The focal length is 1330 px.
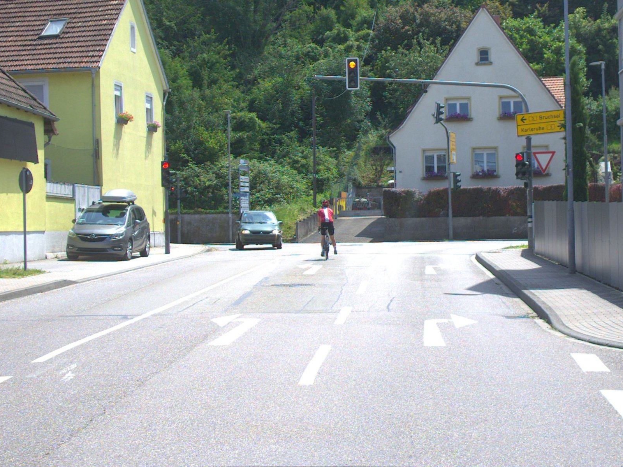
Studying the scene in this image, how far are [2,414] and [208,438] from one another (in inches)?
83.8

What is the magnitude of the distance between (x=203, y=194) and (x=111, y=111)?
78.3 feet

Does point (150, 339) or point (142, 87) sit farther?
point (142, 87)

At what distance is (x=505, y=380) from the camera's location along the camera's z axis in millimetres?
11956

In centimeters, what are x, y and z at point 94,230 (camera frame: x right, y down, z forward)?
(-627, -8, 3847)

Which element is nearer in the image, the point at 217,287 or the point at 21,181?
the point at 217,287

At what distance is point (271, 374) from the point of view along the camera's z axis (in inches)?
489

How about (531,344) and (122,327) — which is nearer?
(531,344)

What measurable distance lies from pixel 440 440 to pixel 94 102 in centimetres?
3706

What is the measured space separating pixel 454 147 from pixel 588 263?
1679 inches

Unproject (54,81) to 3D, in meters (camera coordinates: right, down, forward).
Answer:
(-8.66, -5.11, 44.92)

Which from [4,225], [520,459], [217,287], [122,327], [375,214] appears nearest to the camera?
[520,459]

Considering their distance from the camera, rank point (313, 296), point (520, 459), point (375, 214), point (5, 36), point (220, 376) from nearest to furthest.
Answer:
point (520, 459) < point (220, 376) < point (313, 296) < point (5, 36) < point (375, 214)

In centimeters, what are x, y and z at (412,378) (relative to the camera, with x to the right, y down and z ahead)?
(90, 129, 1195)

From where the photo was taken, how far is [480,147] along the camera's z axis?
6892cm

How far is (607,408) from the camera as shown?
1030 centimetres

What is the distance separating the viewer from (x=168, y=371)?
12.8 meters

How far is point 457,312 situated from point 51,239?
20487mm

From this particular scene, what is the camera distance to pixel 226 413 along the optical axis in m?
10.1

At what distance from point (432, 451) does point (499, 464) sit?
0.65m

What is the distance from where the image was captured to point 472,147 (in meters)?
69.0

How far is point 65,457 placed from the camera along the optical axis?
8.24 meters

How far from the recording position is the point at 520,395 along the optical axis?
11025mm
